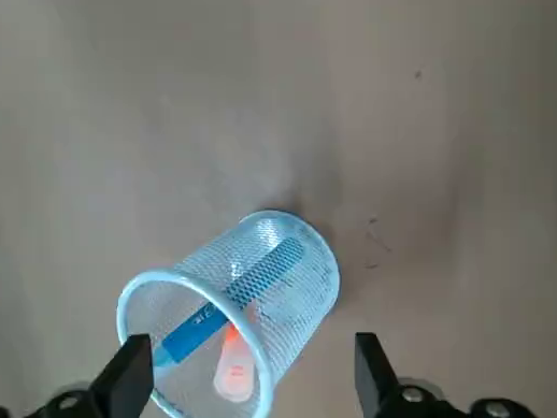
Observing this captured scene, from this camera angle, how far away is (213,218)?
292 mm

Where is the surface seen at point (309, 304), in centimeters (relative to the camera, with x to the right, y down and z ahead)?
(1.6, 5.1, 22.3)

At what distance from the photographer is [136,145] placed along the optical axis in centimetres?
30.4

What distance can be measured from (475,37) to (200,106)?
6.41 inches

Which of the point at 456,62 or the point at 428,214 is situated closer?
the point at 456,62

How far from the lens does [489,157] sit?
0.200 metres

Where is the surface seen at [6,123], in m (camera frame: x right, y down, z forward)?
(-0.243, -0.077, 0.367)

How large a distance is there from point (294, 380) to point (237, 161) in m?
0.165

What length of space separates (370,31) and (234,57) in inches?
3.23

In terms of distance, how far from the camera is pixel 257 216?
262mm

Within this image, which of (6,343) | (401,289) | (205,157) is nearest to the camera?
(401,289)

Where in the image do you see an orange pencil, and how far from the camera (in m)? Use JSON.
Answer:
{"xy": [234, 357], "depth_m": 0.241}

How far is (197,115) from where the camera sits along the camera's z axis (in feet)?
0.887

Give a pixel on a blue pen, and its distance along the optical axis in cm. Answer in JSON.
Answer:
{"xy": [239, 297], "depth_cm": 18.9}

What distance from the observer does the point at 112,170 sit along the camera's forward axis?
32.4cm

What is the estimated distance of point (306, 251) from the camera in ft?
0.772

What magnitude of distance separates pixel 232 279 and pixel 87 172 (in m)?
0.206

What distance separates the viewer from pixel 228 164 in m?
0.272

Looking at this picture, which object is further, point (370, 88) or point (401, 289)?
point (401, 289)
